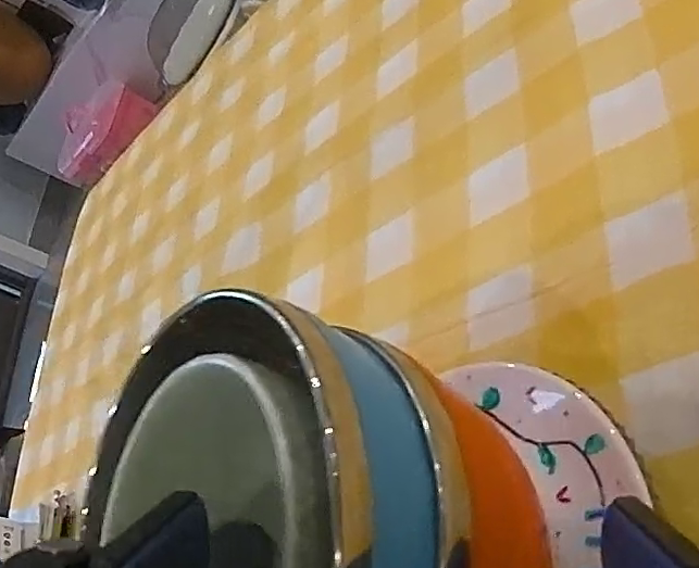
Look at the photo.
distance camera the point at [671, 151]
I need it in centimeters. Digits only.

26.1

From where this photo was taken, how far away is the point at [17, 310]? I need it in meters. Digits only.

2.537

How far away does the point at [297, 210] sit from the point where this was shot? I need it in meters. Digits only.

0.459

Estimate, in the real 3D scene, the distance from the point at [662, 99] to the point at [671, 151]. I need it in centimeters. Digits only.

2.4

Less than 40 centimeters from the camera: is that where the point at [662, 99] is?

Yes

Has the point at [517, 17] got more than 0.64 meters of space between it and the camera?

No

